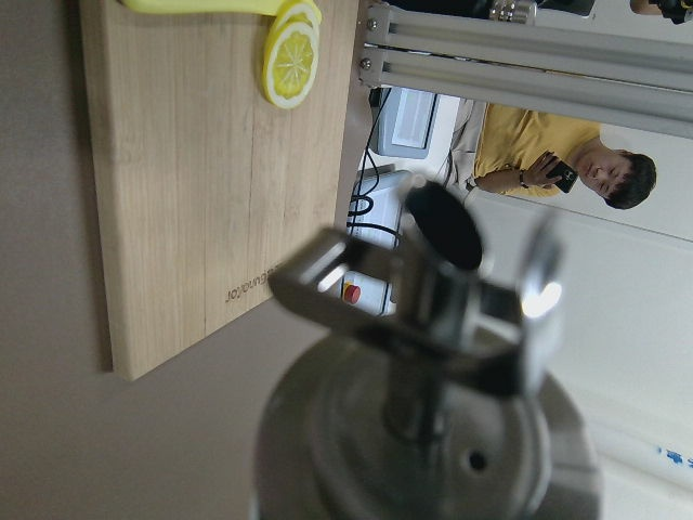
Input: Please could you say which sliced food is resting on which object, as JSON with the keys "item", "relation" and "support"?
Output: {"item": "citrus slices", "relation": "on", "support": "wooden cutting board"}
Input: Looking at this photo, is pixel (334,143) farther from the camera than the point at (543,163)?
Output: no
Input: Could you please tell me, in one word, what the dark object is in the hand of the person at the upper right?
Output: Phone
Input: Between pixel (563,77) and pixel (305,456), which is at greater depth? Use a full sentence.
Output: For pixel (563,77) versus pixel (305,456), the deeper object is pixel (563,77).
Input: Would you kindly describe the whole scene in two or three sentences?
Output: A wooden cutting board with yellow citrus slices lies on a grey surface at the left, and a blurry metal device fills the lower middle of the view. At the upper right, a person in a yellow shirt holds a phone near some metal bars. The view is turned so that the person appears sideways against a pale wall.
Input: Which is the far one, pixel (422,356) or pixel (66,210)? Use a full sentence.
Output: In terms of distance to the camera, between pixel (422,356) and pixel (66,210) the larger belongs to pixel (66,210).
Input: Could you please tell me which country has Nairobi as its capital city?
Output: Nairobi is the capital city of Kenya.
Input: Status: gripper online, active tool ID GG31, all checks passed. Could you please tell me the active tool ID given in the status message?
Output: The active tool ID is GG31.
